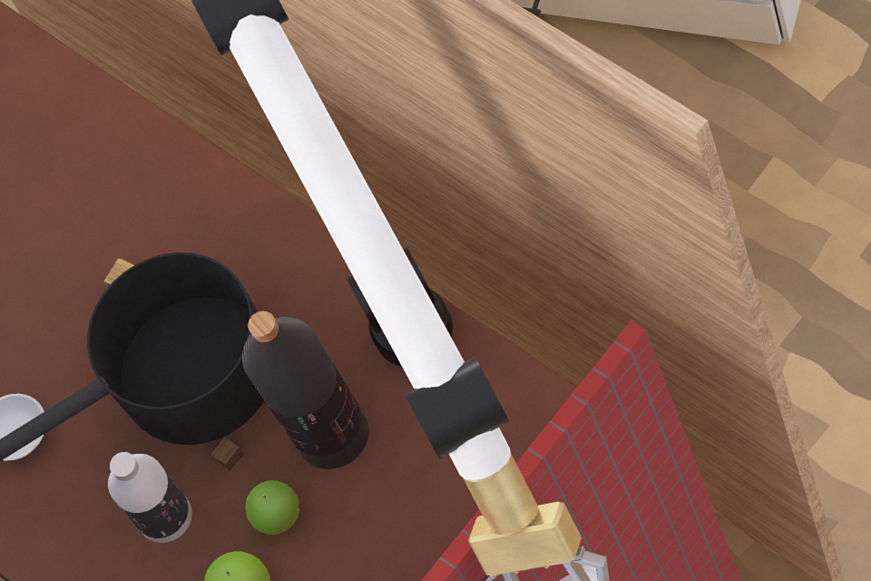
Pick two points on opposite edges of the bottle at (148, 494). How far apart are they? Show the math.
Physical size ≈ 6.5 cm
Endpoints: (126, 513), (170, 476)
Apparent size = sqrt((170 - 126)^2 + (513 - 476)^2) = 57 px
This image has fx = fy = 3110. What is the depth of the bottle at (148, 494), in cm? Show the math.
Distance from the camera = focal length * physical size / apparent size = 3110 * 6.5 / 57 = 354.6 cm
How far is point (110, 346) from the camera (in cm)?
368.8
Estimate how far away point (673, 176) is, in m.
3.245
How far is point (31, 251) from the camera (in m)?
3.828
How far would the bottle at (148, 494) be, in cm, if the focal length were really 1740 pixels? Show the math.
Distance from the camera = focal length * physical size / apparent size = 1740 * 6.5 / 57 = 198.4 cm
